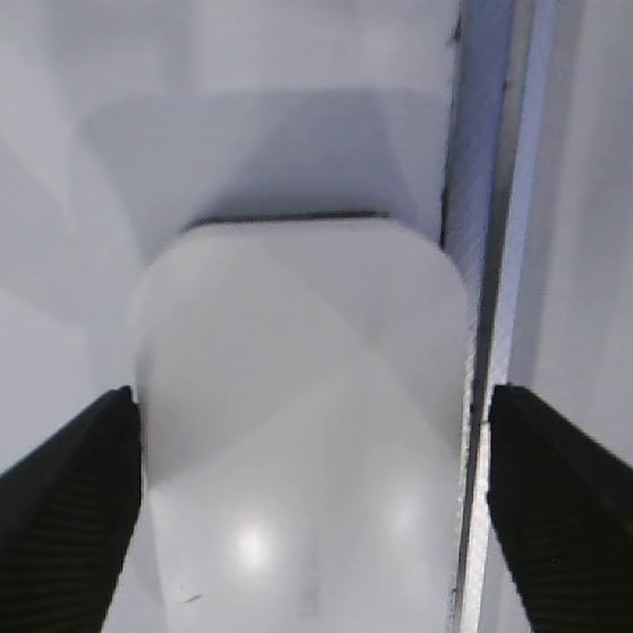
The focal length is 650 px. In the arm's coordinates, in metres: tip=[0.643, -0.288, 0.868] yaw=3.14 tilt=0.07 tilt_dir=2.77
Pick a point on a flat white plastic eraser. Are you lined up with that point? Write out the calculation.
Flat white plastic eraser: at (303, 423)
Where the gripper would land: (311, 411)
Error right in the picture ≈ -0.001 m
Error up in the picture ≈ -0.003 m
Picture right, in the arm's axes = (cos(yaw), sin(yaw)) = (cos(3.14), sin(3.14)) = (-1.000, 0.002)
Picture up, in the arm's axes = (-sin(yaw), cos(yaw)) = (-0.002, -1.000)
Move = error right × picture right + error up × picture up = -0.001 × (-1.000, 0.002) + (-0.003) × (-0.002, -1.000) = (0.001, 0.003) m
Target = tip + move = (0.643, -0.288) + (0.001, 0.003) = (0.644, -0.285) m
Distance to move = √(0.001² + 0.003²) = 0.003 m
Lined up (within 0.02 m)? 0.003 < 0.02, so yes
